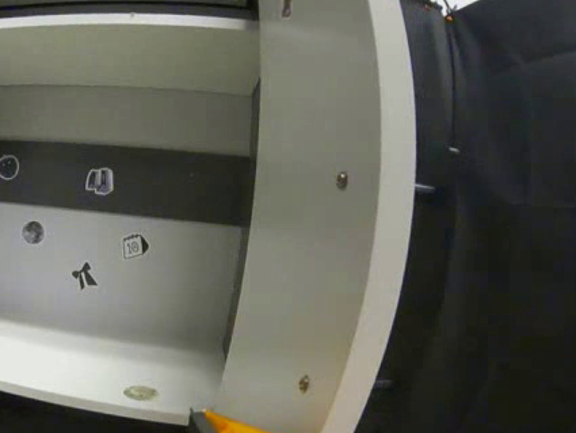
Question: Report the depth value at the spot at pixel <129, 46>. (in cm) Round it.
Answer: 46 centimeters

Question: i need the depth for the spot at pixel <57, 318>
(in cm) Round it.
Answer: 57 centimeters

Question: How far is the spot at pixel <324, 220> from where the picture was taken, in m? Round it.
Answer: 0.21 meters

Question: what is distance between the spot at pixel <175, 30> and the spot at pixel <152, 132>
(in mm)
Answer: 221 millimeters

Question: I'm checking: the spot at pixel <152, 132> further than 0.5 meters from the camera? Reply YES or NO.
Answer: YES

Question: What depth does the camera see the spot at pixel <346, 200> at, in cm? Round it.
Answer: 18 centimeters

